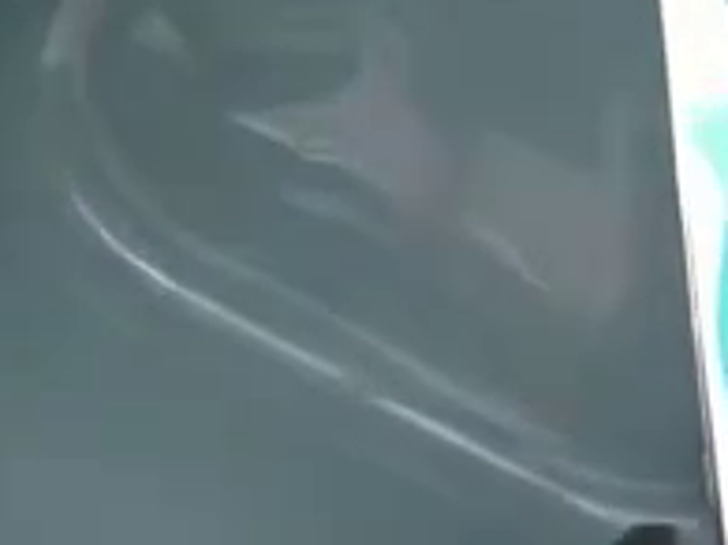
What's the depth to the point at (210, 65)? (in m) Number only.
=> 0.149
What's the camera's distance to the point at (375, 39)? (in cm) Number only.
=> 14.4
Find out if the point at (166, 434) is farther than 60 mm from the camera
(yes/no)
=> yes
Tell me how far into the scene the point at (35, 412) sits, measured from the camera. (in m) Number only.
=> 0.128
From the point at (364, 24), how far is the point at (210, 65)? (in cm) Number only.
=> 1.9
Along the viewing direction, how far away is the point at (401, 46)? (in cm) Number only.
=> 14.4
